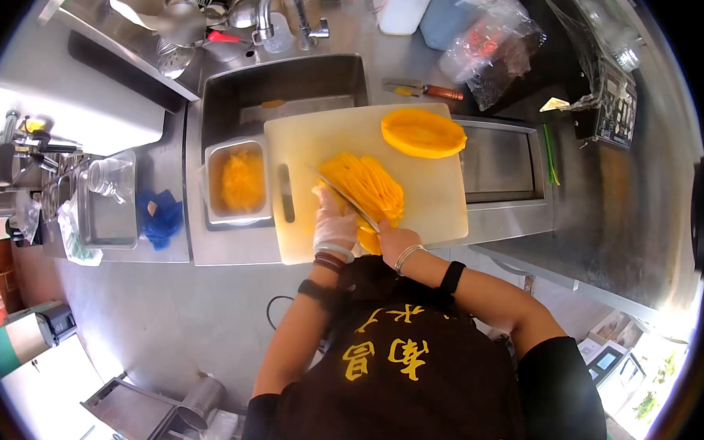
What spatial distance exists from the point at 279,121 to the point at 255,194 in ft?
0.547

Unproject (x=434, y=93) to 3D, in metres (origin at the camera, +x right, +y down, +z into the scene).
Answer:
(0.194, -0.290, 0.485)

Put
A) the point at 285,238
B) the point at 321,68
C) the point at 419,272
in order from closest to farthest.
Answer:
1. the point at 419,272
2. the point at 285,238
3. the point at 321,68

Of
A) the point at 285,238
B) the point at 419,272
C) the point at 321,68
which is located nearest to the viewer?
the point at 419,272

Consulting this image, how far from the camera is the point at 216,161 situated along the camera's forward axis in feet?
1.625

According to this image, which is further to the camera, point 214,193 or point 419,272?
point 214,193

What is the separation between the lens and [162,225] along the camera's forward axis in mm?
467

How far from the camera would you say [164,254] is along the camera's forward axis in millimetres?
485

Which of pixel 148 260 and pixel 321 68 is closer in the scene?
pixel 148 260

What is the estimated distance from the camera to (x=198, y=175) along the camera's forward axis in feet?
1.586

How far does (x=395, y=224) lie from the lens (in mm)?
478

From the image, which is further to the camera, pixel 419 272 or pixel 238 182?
pixel 238 182

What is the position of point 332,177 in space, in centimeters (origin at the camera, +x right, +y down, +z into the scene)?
(-3.7, -8.2, 46.4)

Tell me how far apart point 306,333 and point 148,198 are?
525 millimetres

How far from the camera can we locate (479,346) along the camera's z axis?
34.0 cm

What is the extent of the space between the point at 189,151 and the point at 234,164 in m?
0.135

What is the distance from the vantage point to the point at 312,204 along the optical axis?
471 millimetres

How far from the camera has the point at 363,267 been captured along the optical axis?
23.83 inches

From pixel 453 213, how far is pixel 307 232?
0.298 meters

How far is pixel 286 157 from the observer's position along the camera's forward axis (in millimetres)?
460

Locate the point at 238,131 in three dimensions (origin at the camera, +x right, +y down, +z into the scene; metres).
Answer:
(-0.372, -0.294, 0.710)

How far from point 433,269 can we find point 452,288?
44 millimetres

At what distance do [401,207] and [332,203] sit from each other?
0.137m
